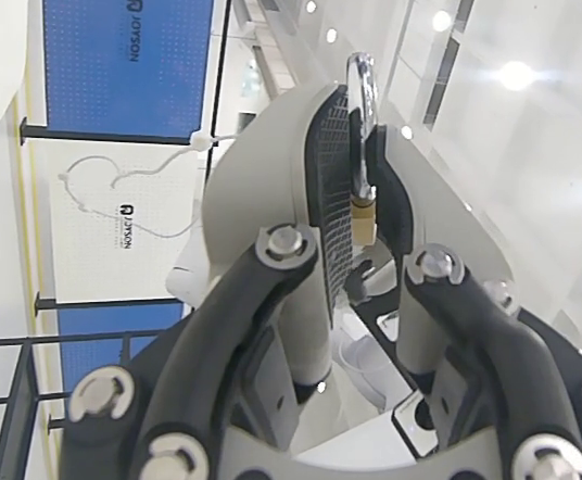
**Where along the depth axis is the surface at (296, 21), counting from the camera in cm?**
1466 cm

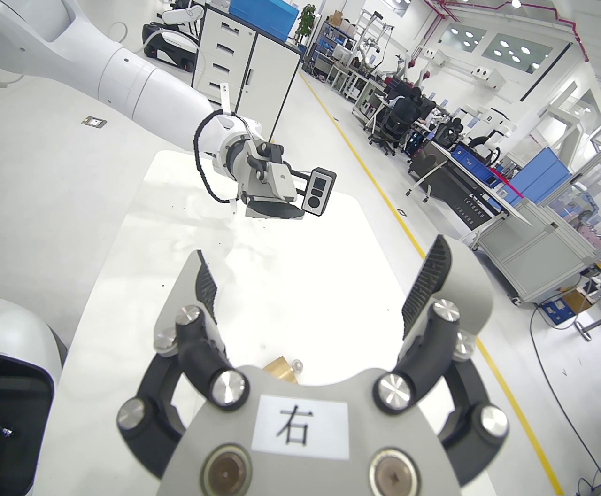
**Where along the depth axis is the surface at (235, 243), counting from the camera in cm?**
45 cm

